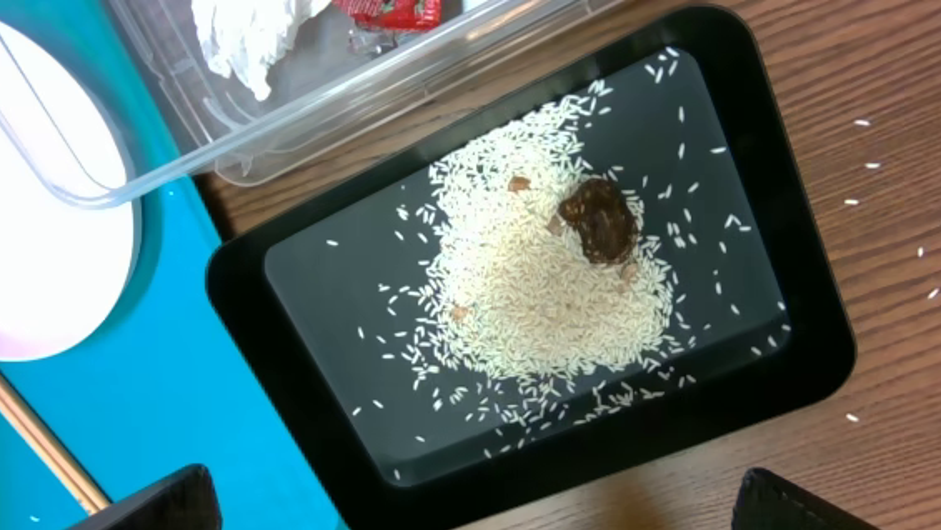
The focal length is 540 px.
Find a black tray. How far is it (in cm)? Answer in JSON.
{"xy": [295, 294], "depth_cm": 30.3}
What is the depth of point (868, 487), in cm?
30.3
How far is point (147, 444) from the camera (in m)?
0.34
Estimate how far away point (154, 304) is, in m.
0.31
